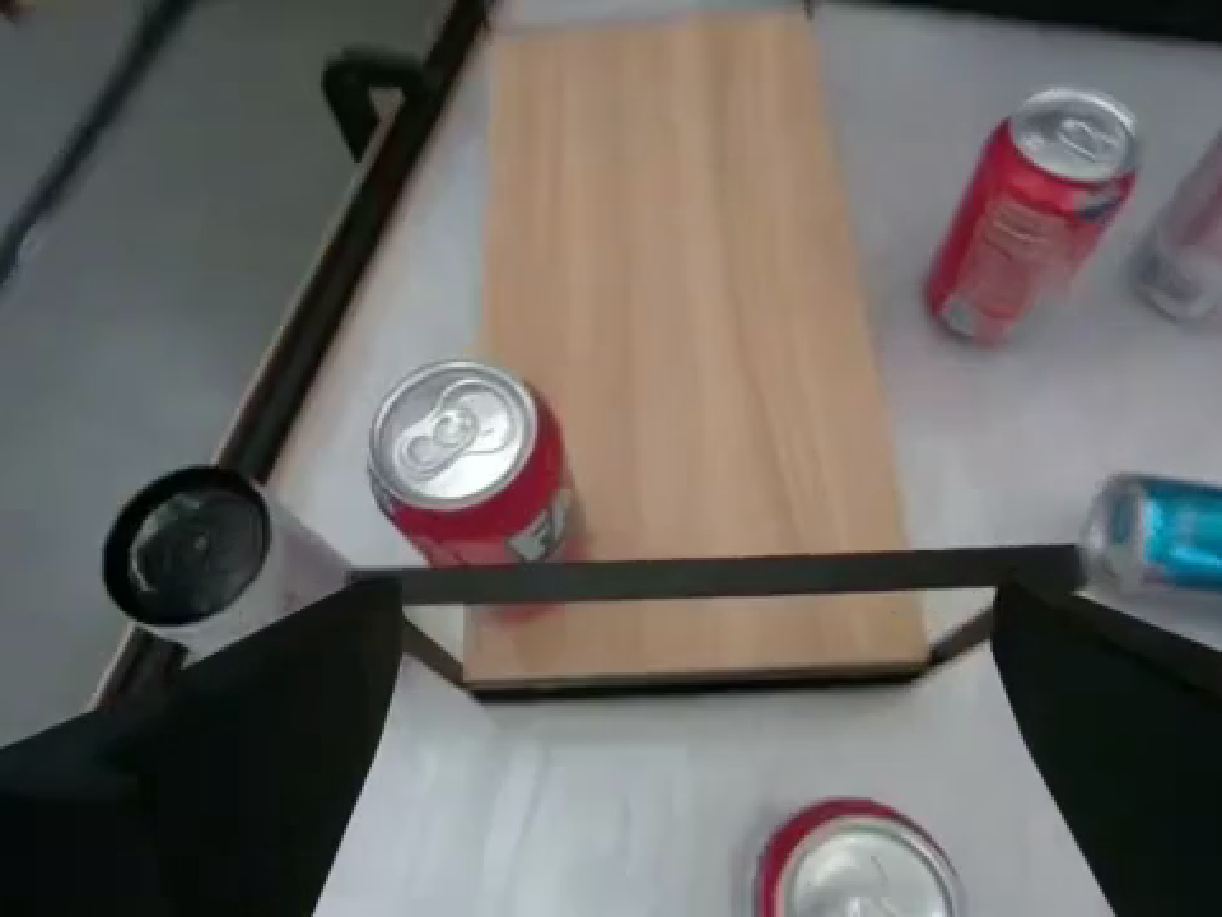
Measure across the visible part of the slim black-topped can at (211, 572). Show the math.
Actual span ≈ 5.1 cm
Edge pixels: (162, 634), (271, 500)
Span in pixels = √((271 − 162)² + (634 − 500)²) = 173 px
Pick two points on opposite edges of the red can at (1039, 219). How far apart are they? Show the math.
Actual span ≈ 6.1 cm
Edge pixels: (973, 176), (1088, 251)
Span in pixels = √((1088 − 973)² + (251 − 176)²) = 137 px
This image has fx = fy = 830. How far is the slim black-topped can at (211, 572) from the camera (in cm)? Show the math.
Distance from the camera = focal length × actual span ÷ span in pixels = 830 × 5.1 ÷ 173 = 24.5 cm
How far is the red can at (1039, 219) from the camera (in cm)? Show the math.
Distance from the camera = focal length × actual span ÷ span in pixels = 830 × 6.1 ÷ 137 = 37.0 cm
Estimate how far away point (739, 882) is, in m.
0.350
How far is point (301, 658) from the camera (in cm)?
8.0
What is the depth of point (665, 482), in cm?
38.1
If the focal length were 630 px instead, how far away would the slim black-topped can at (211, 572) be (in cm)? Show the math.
Distance from the camera = focal length × actual span ÷ span in pixels = 630 × 5.1 ÷ 173 = 18.6 cm
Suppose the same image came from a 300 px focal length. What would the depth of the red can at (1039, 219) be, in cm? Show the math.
Distance from the camera = focal length × actual span ÷ span in pixels = 300 × 6.1 ÷ 137 = 13.4 cm
